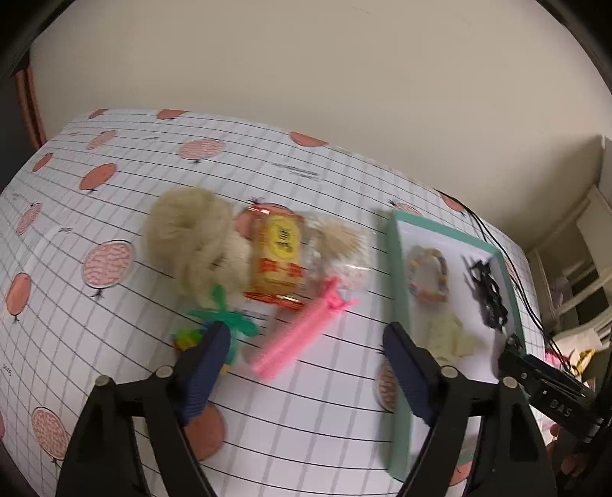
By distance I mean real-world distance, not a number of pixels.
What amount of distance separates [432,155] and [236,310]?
430mm

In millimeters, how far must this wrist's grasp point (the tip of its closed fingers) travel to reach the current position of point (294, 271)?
77

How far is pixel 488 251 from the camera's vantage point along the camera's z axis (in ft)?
0.989

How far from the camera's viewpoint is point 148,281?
18.8 centimetres

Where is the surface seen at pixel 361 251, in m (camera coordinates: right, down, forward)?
(0.054, -0.011, 0.223)

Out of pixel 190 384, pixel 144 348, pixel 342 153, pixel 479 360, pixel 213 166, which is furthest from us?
pixel 342 153

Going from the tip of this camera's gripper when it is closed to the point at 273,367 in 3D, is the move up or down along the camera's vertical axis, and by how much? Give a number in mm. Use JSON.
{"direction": "down", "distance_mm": 42}

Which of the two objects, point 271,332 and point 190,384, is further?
point 271,332

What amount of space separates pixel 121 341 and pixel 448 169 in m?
0.566

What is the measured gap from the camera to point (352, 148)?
389mm

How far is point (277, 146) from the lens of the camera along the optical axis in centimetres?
33.5

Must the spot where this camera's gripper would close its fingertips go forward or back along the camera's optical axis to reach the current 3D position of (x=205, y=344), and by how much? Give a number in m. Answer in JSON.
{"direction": "back", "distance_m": 0.048}

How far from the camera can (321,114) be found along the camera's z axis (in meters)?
0.345

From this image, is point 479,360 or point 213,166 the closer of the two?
point 479,360

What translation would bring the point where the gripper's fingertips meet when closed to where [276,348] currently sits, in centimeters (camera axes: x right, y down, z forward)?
(-2.1, 2.8, 3.4)

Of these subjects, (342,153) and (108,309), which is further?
(342,153)

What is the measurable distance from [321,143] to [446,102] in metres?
0.243

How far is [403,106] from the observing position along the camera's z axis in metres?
0.312

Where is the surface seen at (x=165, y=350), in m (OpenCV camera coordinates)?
(-0.117, 0.074, 0.162)

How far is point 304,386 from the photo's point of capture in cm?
17.5

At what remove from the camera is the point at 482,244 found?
11.59 inches

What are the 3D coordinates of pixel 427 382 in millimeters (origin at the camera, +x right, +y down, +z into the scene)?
(44, 43, 68)

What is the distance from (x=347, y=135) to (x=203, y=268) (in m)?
0.342

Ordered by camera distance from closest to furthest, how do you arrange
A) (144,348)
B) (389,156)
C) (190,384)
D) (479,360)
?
(190,384), (144,348), (479,360), (389,156)

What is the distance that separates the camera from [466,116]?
282mm

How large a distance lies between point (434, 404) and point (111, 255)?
0.288 m

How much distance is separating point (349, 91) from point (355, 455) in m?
0.480
